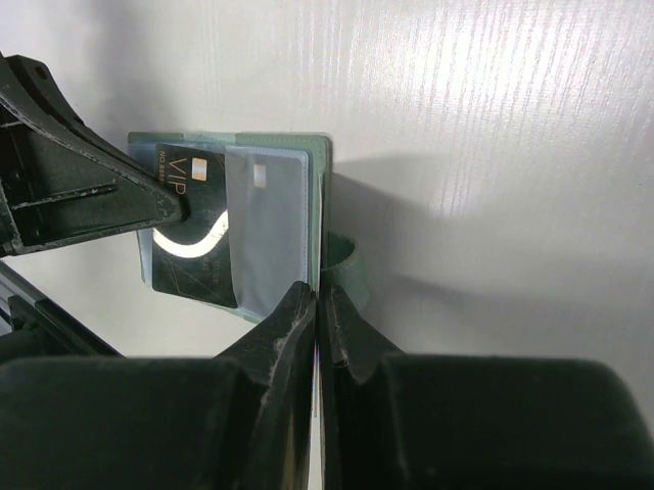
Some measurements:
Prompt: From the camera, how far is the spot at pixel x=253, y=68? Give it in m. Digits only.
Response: 0.185

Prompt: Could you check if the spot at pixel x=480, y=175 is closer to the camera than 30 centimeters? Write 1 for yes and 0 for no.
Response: 1

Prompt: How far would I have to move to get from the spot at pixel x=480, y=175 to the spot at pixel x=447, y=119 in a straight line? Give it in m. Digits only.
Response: 0.024

